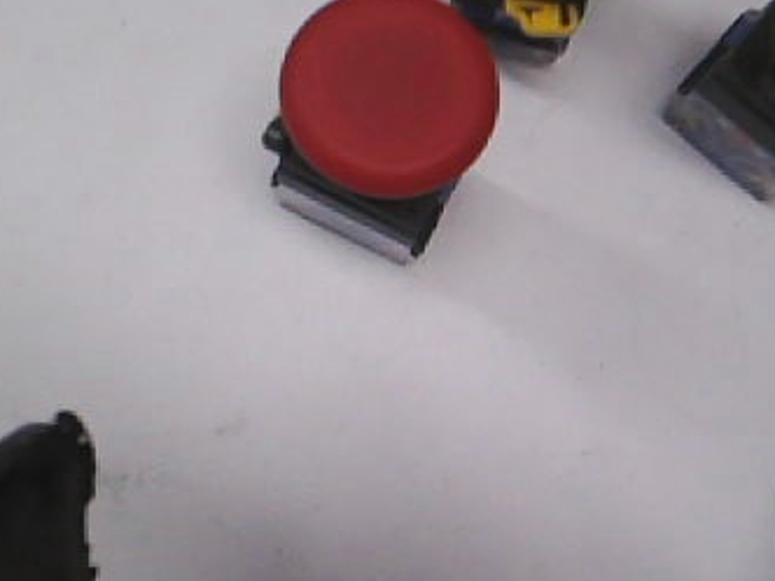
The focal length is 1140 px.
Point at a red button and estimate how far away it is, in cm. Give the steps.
Location: (391, 75)
Edges: (281, 93), (498, 93)
Size in pixels = 498 - 281 = 217 px
Actual size ~ 3.7 cm
Depth = focal length * actual size / size in pixels = 1140 * 3.7 / 217 = 19.4 cm
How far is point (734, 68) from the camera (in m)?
0.245
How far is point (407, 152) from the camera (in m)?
0.193
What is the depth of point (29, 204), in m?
0.256
